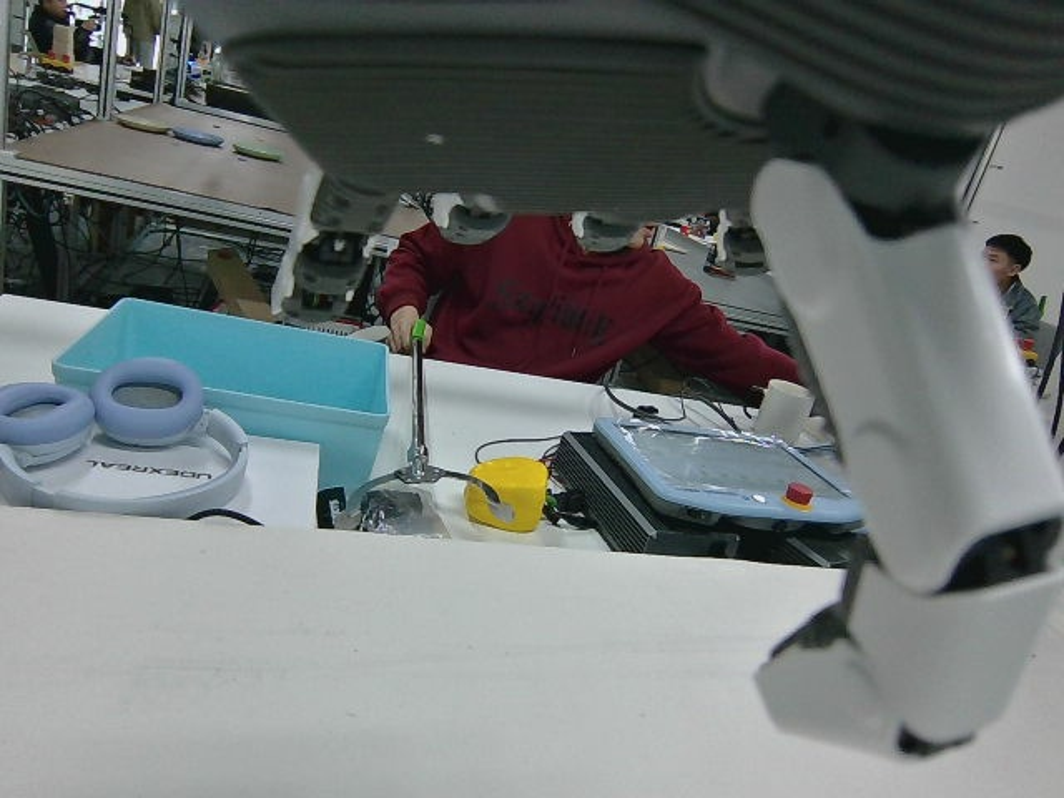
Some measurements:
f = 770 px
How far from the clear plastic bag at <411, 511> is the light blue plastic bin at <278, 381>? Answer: They're about 11.0 in apart.
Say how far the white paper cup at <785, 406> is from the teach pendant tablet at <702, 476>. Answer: My estimate is 21.1 in.
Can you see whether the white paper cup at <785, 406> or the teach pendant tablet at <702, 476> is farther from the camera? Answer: Looks like the white paper cup.
